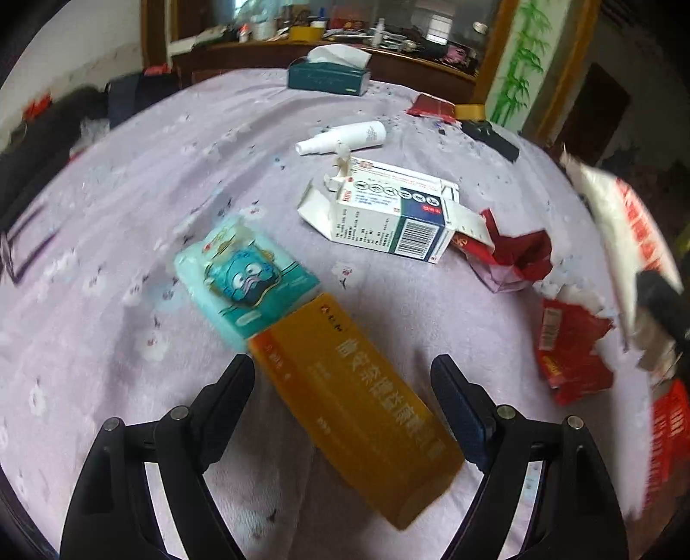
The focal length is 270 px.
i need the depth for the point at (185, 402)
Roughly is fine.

11 centimetres

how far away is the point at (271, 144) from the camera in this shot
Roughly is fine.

25 centimetres

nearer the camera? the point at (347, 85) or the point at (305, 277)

The point at (305, 277)

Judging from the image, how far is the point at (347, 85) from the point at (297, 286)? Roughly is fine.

43 centimetres

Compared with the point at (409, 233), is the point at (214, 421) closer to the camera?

Yep

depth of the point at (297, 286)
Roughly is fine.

14 centimetres

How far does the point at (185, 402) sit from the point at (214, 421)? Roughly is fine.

5 centimetres

